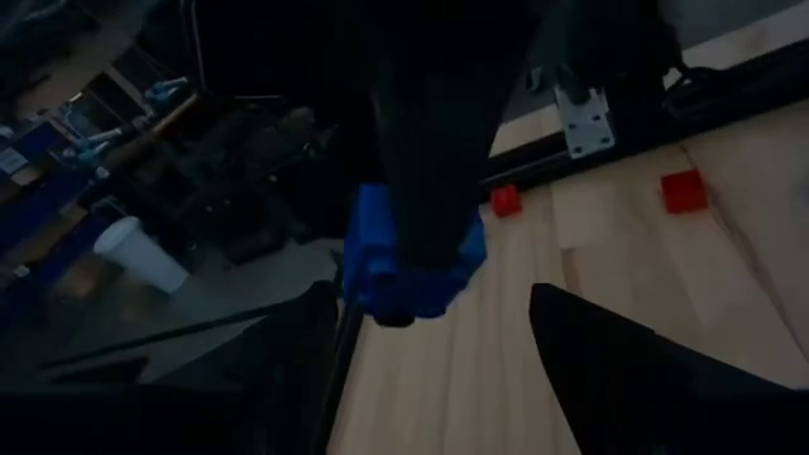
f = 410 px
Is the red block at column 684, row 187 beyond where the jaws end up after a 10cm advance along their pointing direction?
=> yes
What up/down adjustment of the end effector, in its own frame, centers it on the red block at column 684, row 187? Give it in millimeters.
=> Move the gripper 34mm down.
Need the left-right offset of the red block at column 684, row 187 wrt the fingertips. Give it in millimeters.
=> Just about 244mm to the right.
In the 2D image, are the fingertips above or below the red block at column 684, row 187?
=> In the 2D image, the fingertips are below the red block at column 684, row 187.
